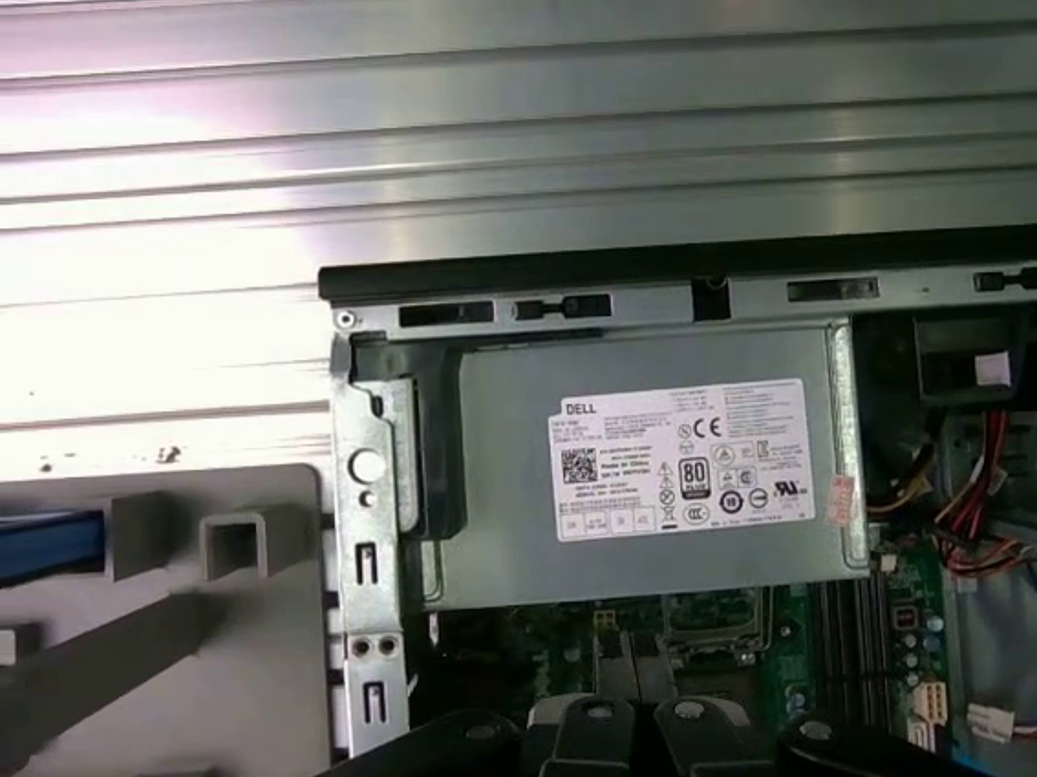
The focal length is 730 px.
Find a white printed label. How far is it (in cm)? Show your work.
Pixel: (688, 457)
Edges: (554, 471), (809, 448)
Apparent span = √((809 − 554)² + (471 − 448)²) = 256 px
Real span ≈ 7.7 cm
Depth = focal length × real span ÷ apparent span = 730 × 7.7 ÷ 256 = 22.0 cm
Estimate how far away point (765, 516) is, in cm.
21.6
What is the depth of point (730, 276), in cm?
20.9
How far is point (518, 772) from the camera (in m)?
0.10
